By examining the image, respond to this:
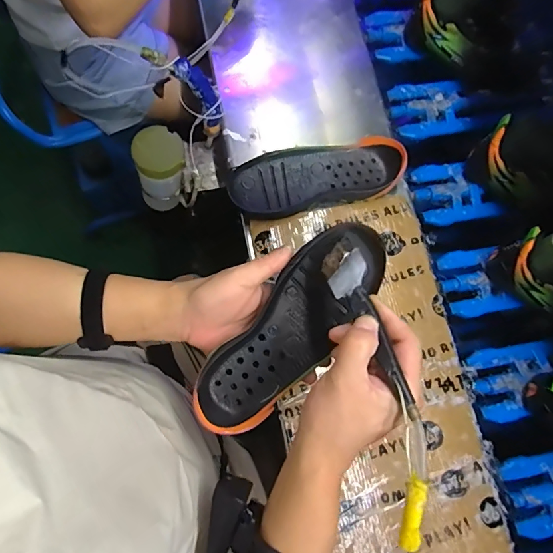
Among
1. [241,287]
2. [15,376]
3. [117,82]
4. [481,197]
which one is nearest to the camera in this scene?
[15,376]

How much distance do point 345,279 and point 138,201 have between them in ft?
3.129

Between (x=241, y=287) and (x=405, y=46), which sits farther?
(x=405, y=46)

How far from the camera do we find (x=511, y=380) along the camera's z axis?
0.571 meters

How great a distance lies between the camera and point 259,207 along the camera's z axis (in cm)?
54.3

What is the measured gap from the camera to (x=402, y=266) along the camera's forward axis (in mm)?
563

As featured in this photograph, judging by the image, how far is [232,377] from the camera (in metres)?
0.403

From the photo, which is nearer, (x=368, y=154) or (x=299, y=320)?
(x=299, y=320)

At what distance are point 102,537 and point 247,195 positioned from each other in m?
0.415

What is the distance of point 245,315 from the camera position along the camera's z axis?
410 mm

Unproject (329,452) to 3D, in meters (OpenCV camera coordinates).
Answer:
(0.038, 0.132, 0.313)

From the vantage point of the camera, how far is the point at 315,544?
313 millimetres

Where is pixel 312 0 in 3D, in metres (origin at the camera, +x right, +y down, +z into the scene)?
(0.050, -0.417, 0.652)

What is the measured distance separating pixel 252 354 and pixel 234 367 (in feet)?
0.071

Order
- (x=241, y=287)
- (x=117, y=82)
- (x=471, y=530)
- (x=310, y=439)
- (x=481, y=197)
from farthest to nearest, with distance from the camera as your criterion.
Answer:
1. (x=117, y=82)
2. (x=481, y=197)
3. (x=471, y=530)
4. (x=241, y=287)
5. (x=310, y=439)

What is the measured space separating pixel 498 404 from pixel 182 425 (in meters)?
0.411

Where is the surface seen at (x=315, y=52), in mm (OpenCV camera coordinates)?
(54, -332, 640)

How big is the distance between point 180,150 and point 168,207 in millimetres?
126

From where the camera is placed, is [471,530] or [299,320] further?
[471,530]

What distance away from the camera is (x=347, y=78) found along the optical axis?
2.056 feet

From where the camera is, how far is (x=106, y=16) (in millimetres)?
523

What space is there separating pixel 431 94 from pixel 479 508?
22.27 inches

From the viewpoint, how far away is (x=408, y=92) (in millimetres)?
665
